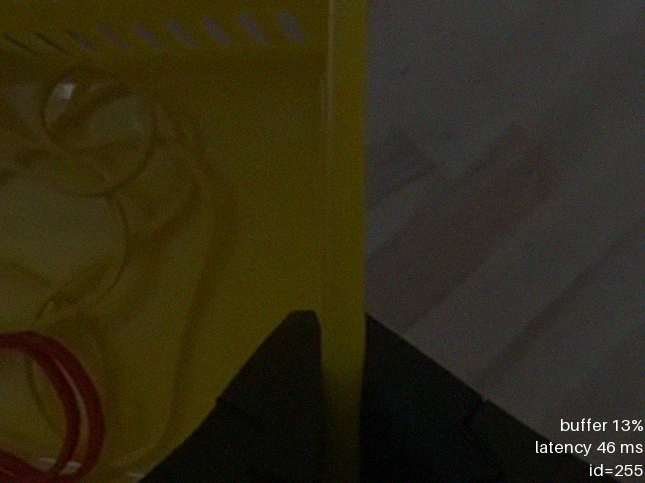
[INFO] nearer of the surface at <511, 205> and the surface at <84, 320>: the surface at <84, 320>
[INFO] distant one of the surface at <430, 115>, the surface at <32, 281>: the surface at <430, 115>
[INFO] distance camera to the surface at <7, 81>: 15 centimeters
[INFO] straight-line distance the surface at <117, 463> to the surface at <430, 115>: 27 centimeters
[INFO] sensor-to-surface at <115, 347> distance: 15 centimeters
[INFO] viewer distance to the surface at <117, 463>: 15 centimeters
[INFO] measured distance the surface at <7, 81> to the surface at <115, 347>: 6 centimeters
